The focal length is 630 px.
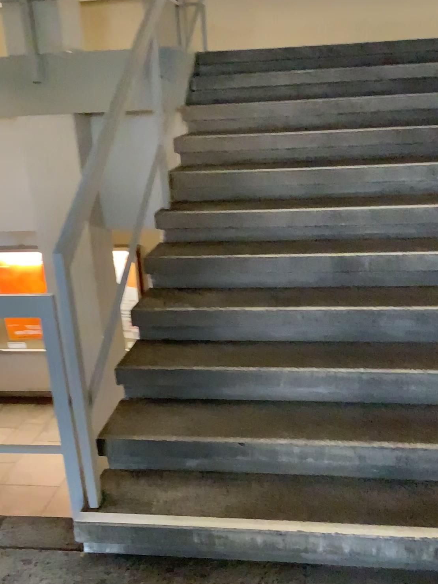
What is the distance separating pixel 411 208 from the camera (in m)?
3.20

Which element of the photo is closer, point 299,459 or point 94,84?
point 299,459

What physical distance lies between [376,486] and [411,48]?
10.0ft

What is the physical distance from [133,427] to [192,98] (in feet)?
7.75

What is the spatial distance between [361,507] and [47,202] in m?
3.13

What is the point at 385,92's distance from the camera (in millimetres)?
3831

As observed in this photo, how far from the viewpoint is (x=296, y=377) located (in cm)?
255

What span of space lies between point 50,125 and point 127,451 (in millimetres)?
2593

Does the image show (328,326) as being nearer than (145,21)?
Yes

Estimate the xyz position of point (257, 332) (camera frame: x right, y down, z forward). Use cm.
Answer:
(17, 18, 276)

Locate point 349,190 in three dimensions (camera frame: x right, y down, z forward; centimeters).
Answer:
(69, -54, 333)

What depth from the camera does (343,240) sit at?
311 cm

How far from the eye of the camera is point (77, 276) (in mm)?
3983

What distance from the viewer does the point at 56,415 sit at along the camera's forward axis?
2.19 metres

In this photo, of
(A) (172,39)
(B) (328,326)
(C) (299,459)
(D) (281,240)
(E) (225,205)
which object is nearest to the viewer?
(C) (299,459)

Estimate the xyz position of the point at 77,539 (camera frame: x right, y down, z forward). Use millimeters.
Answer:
(-501, 877, 2222)

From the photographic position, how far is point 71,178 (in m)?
4.18

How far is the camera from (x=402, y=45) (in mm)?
4202

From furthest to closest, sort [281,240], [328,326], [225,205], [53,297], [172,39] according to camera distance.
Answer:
[172,39] → [225,205] → [281,240] → [328,326] → [53,297]

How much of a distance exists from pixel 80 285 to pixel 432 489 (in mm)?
2504

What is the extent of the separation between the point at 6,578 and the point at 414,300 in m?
1.97

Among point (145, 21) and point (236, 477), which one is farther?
point (145, 21)

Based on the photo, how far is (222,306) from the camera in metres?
2.88
